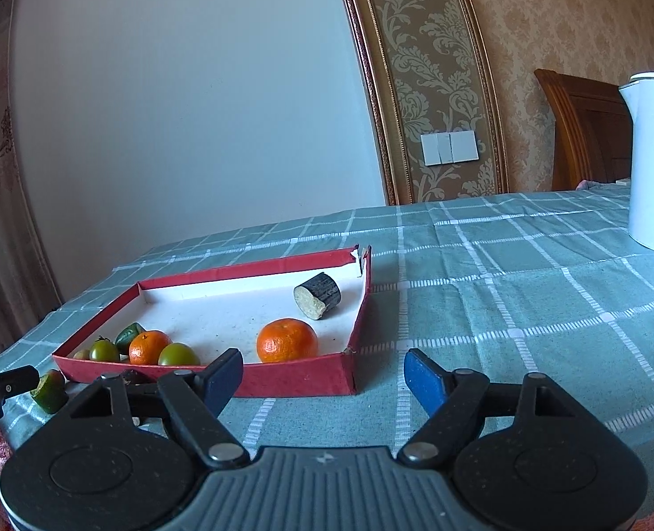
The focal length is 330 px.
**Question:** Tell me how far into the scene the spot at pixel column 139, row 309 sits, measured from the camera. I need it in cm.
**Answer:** approx. 40.6 cm

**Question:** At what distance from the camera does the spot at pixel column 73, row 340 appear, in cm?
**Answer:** approx. 29.1 cm

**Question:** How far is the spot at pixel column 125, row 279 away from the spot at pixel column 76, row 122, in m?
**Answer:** approx. 0.715 m

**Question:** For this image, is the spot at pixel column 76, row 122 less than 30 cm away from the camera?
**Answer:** no

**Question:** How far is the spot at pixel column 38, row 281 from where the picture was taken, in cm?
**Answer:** approx. 89.4 cm

